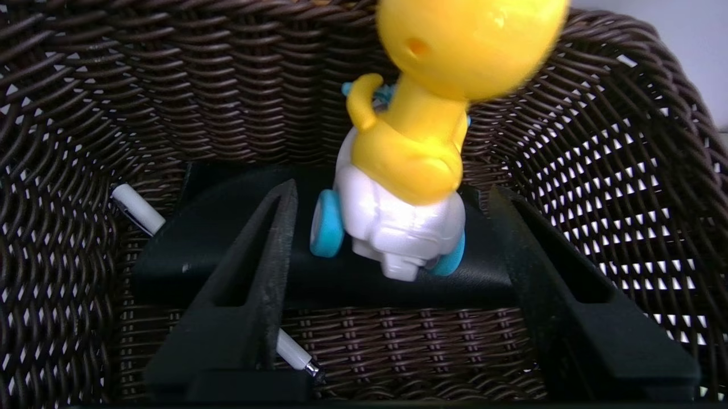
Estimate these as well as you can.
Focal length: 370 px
**Question:** How far is pixel column 606, row 365 from where the picture was taken? Give it in millimeters. Roughly is fine. Digits only.
**Answer:** 65

**Question:** Is the yellow duck toy at column 409, row 159 located more distant from the camera compared to the slim white pen at column 136, row 209? Reply YES or NO.
**Answer:** NO

**Question:** How far from the camera would you say pixel column 136, row 20 is? Give it in millimeters. Roughly is fine. Digits only.
**Answer:** 132

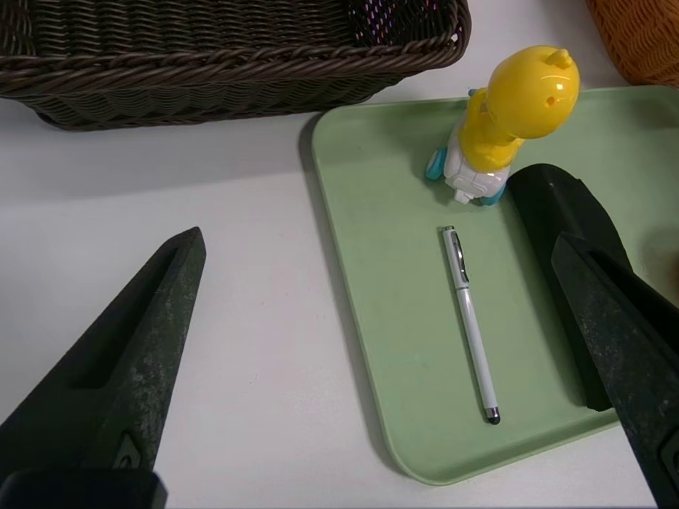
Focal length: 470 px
**Question:** How far is the table at column 240, row 345 from where the picture was taken? Give it in millimeters. Roughly is fine. Digits only.
**Answer:** 291

**Question:** Is pixel column 199, row 53 located more distant from the camera compared to pixel column 262, row 87? Reply YES or NO.
**Answer:** NO

**Question:** How far from the camera would you say pixel column 329, row 445 is? Give it in millimeters. Roughly is fine. Digits only.
**Answer:** 284

